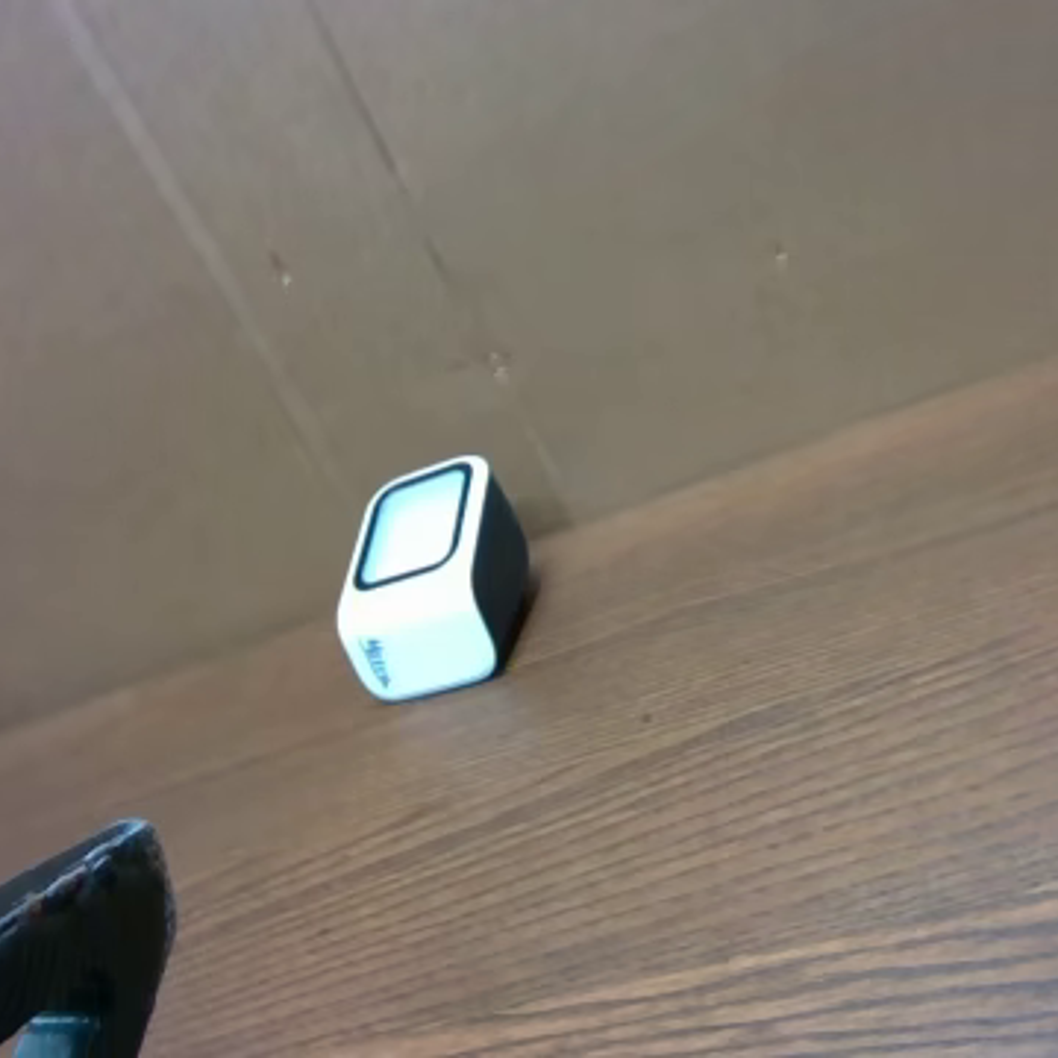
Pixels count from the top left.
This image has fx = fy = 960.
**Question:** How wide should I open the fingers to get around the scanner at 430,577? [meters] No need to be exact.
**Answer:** Around 0.12 m

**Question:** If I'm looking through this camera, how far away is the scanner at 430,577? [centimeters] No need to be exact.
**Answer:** Around 52 cm

